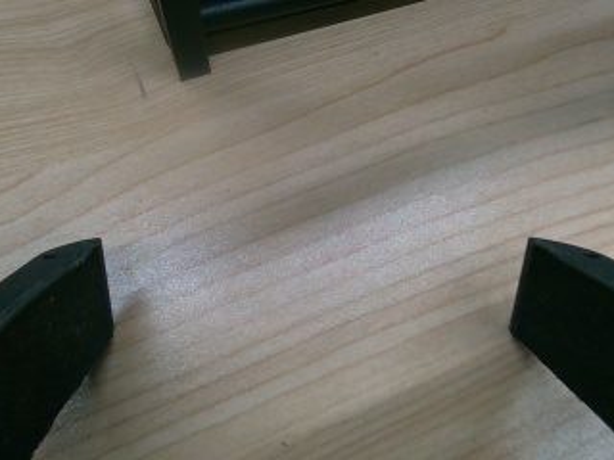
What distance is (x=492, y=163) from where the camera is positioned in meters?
0.124

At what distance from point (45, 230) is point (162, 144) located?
0.039 m

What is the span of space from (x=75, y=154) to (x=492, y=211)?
118 mm

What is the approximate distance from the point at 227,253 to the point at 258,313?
1.7cm

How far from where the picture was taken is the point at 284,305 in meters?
0.100

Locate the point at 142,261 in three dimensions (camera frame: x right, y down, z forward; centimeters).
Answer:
(-4.1, 0.8, 10.1)

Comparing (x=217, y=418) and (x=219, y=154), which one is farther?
(x=219, y=154)

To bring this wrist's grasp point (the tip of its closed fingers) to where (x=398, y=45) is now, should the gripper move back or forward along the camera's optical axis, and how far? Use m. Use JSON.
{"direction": "forward", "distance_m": 0.029}

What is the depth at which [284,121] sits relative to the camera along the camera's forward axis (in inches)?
4.89

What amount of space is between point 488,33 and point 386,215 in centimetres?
8.2

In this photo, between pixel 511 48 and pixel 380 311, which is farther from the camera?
pixel 511 48

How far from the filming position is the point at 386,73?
13.6 centimetres

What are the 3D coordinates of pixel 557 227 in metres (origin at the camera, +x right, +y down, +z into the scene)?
(0.066, -0.001, 0.117)

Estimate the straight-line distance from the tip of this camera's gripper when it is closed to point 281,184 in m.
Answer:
0.020

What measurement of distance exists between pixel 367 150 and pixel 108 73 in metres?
0.086

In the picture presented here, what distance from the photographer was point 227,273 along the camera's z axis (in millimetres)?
102

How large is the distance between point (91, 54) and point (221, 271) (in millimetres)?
91

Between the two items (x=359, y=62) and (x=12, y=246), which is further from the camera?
(x=359, y=62)

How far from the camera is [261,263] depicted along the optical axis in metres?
0.104

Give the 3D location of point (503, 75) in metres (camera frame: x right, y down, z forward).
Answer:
(0.063, -0.050, 0.140)

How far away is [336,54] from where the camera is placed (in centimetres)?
13.7

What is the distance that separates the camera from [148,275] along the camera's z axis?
0.100 metres

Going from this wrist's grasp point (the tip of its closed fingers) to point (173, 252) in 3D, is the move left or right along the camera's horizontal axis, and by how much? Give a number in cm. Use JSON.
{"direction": "left", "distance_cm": 3.4}

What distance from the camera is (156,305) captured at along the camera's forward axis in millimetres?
97

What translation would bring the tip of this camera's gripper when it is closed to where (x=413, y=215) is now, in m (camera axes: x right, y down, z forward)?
(0.028, -0.010, 0.001)
